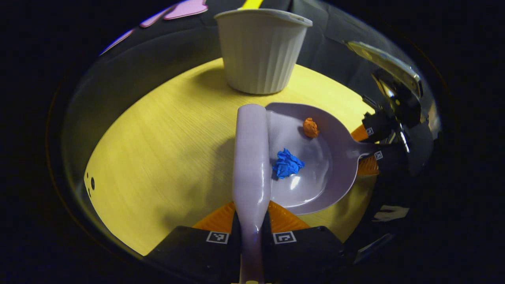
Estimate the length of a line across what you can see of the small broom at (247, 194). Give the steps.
Real span: about 3.4 cm
Opposite edges: (232, 194), (270, 194)
Span in pixels = 270 - 232 = 38 px
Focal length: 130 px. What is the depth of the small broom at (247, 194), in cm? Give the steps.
Depth = focal length * real span / span in pixels = 130 * 3.4 / 38 = 11.6 cm
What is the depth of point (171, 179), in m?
0.19
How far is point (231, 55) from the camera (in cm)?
20.3
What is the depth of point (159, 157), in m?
0.21
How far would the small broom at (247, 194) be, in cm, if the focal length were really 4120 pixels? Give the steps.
Depth = focal length * real span / span in pixels = 4120 * 3.4 / 38 = 368.6 cm
